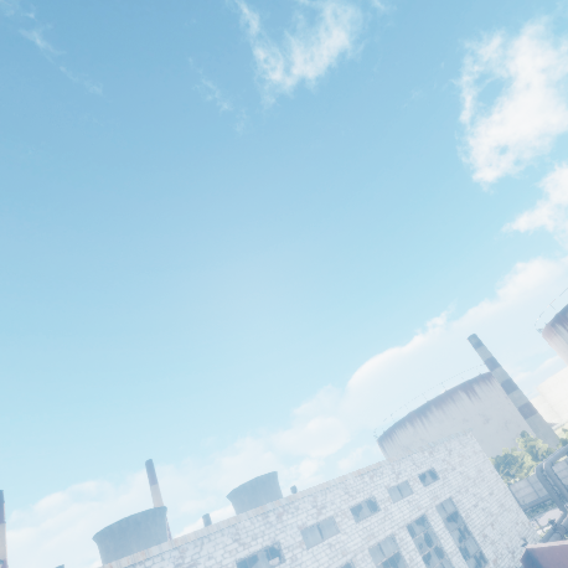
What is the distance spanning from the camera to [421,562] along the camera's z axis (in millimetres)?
25282

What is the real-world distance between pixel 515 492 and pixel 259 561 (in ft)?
122

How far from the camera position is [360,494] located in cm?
2650

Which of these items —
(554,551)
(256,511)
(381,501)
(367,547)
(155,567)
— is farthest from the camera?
(381,501)

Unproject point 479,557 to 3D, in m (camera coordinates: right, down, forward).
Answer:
(15.81, 22.13, 29.74)

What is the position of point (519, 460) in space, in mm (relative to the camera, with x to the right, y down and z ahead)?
(35164, 26578, 55210)

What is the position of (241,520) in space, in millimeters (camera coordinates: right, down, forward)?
(-2125, 12539, 20553)

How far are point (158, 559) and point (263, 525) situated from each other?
5.87 meters

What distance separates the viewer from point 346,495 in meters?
25.8

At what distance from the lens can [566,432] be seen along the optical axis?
1954 inches

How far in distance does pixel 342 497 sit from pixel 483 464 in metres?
20.7

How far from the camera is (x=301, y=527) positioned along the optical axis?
22420 millimetres

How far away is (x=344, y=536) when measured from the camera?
23.5 metres

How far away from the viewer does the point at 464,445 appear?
38151 millimetres

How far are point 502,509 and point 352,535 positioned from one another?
20.0m

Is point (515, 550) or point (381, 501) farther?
point (515, 550)

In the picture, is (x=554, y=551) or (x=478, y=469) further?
(x=478, y=469)

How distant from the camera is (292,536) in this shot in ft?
71.3

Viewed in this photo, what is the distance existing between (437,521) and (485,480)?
10704mm

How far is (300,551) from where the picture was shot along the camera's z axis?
21395 mm

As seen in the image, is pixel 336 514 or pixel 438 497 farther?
pixel 438 497

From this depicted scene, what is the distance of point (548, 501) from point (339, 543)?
4263cm

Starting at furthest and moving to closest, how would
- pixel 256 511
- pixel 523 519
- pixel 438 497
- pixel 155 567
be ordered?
pixel 523 519
pixel 438 497
pixel 256 511
pixel 155 567
